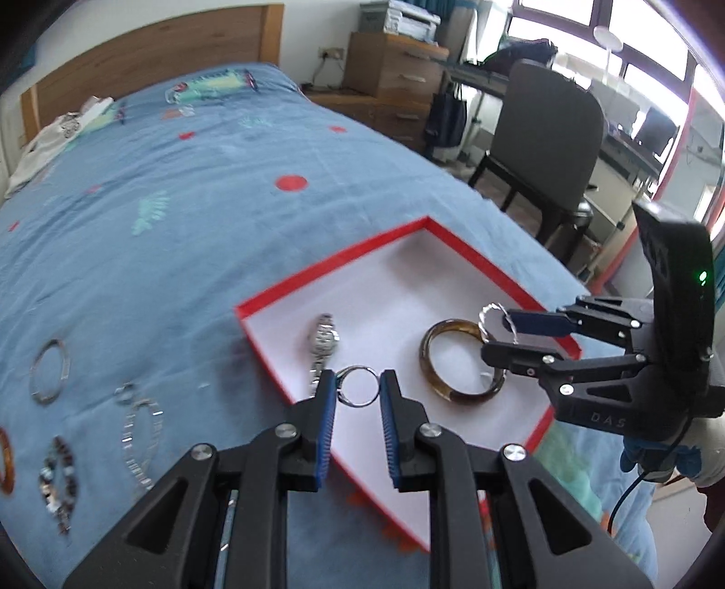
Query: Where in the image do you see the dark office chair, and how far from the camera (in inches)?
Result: [543, 136], 25.0 inches
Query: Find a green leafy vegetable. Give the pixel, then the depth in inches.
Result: no green leafy vegetable visible
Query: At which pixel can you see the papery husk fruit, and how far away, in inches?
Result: no papery husk fruit visible
